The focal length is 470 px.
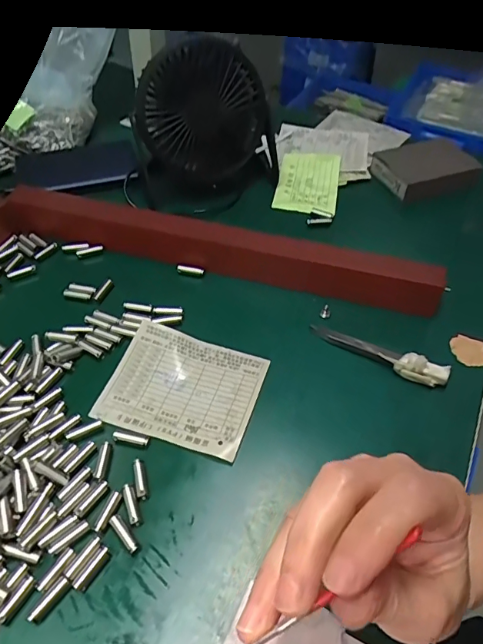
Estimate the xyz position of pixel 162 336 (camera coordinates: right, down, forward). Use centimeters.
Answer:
(-6.3, 1.2, 37.2)

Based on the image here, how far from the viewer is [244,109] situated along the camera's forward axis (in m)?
0.482

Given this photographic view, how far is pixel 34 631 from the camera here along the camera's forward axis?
247mm

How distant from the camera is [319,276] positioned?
400 mm

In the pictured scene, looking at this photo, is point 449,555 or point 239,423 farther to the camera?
point 239,423

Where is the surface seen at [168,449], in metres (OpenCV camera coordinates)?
(-0.050, 0.086, 0.316)

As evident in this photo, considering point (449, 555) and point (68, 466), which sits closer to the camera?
point (449, 555)

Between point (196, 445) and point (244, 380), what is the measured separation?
63 mm

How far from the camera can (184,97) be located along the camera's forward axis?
462 millimetres

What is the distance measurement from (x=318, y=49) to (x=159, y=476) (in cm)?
191.5

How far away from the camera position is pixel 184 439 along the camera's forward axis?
0.320 meters

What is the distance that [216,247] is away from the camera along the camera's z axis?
0.411m

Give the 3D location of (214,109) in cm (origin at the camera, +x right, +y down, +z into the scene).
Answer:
(-2.6, -20.6, 45.3)

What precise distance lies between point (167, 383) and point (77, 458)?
0.267ft

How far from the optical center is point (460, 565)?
17.5 centimetres

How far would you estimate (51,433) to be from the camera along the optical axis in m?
0.316

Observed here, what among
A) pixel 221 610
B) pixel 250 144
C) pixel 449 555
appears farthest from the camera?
pixel 250 144

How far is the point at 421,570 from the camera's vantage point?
0.571ft

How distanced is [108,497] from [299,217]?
32.6cm

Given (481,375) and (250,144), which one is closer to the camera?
(481,375)

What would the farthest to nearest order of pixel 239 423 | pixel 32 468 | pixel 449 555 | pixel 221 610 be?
pixel 239 423 → pixel 32 468 → pixel 221 610 → pixel 449 555

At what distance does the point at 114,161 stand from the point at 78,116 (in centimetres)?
7.3

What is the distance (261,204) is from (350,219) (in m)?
0.105
